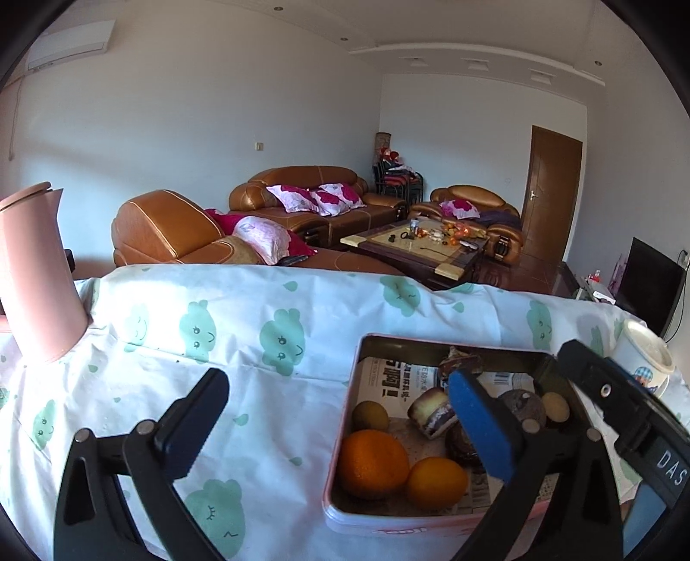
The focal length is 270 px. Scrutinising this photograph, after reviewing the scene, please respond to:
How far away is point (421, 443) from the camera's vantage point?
17.0 centimetres

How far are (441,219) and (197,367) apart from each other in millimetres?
3384

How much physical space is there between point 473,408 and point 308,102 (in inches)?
140.95

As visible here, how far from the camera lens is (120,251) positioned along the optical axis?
51.95 inches

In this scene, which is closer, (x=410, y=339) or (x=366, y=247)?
(x=410, y=339)

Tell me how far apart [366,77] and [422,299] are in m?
4.643

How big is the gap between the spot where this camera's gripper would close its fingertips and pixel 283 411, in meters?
0.097

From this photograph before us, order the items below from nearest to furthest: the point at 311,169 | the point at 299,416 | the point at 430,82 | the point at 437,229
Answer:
the point at 299,416 → the point at 437,229 → the point at 311,169 → the point at 430,82

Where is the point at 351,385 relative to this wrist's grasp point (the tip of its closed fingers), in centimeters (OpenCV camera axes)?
(0.9, 2.4, 3.5)

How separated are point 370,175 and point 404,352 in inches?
175.73

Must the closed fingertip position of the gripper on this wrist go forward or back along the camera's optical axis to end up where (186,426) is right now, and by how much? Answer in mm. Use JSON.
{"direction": "back", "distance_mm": 65}

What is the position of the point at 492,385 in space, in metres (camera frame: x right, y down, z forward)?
(0.152, 0.089, 0.215)

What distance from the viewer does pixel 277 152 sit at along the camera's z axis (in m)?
2.638

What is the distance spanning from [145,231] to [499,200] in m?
3.992

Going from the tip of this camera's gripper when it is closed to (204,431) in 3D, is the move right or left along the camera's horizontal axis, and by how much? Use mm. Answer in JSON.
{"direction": "left", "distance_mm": 47}

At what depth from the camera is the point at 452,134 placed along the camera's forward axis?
11.035 feet

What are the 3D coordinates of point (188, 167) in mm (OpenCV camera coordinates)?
(-1342, -1150, 1906)

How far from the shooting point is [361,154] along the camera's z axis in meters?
3.839

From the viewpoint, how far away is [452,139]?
340.4cm

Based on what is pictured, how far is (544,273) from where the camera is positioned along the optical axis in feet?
9.497

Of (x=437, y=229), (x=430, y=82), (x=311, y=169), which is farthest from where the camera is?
(x=430, y=82)

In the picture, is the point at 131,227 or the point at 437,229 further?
the point at 437,229

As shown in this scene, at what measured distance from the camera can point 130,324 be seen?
9.77 inches

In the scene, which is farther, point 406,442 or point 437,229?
point 437,229

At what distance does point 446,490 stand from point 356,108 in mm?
4425

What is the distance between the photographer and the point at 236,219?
128.9 cm

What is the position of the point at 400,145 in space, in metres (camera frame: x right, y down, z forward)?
(1.080, -2.564, 3.908)
